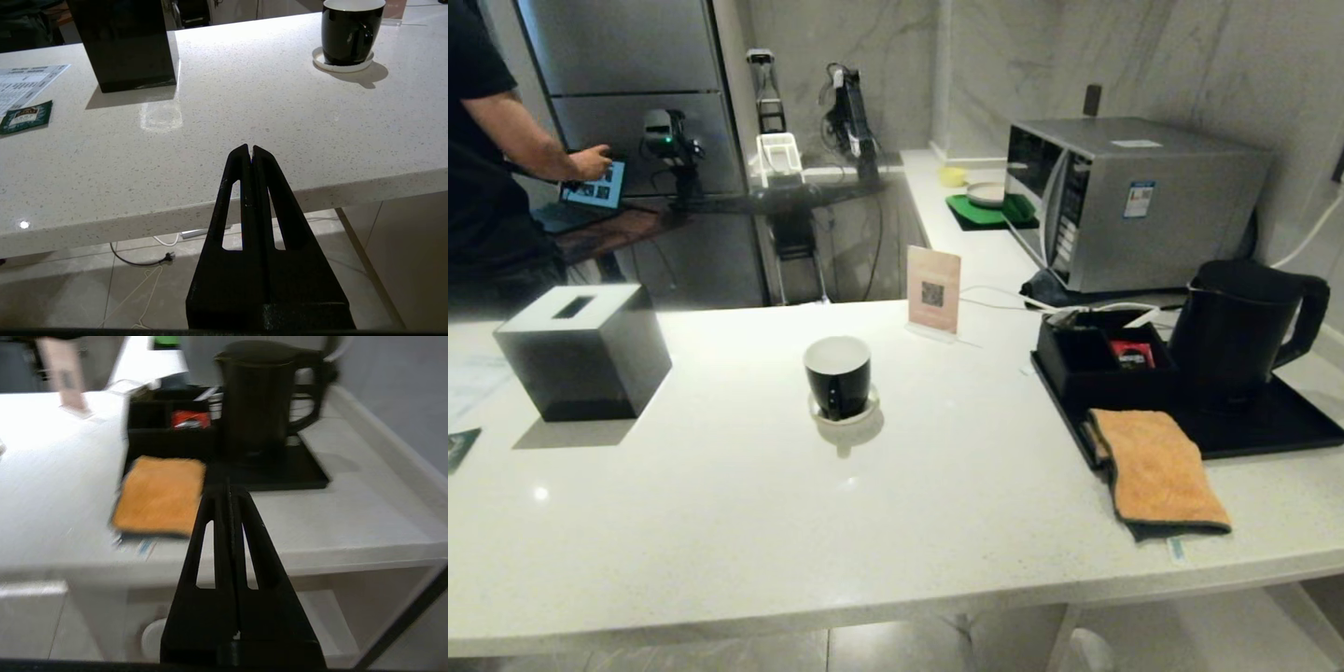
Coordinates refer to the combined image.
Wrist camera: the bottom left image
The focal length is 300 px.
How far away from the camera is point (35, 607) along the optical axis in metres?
1.184

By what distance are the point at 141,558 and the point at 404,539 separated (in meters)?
0.372

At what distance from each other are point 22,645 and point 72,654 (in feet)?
0.660

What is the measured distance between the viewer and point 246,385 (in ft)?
1.534

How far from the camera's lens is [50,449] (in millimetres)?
564

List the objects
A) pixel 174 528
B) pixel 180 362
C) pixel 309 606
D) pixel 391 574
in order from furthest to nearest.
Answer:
pixel 180 362 → pixel 309 606 → pixel 391 574 → pixel 174 528

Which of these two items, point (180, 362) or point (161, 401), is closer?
point (161, 401)

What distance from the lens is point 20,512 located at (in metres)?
0.436

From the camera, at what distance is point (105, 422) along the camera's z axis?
0.651 meters

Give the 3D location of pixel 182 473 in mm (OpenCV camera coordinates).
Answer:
(-69, -50, 489)

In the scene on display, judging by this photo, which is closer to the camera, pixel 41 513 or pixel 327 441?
pixel 41 513

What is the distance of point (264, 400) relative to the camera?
1.578 ft

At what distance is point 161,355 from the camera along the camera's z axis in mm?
1010

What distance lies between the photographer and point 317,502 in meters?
0.496

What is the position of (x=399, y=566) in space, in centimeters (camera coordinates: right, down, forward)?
(26.6, 9.6, 48.1)

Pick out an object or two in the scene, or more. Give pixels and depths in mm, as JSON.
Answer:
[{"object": "black kettle", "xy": [258, 394], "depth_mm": 473}]

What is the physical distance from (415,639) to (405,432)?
388mm

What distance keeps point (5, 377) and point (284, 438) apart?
6.570 ft
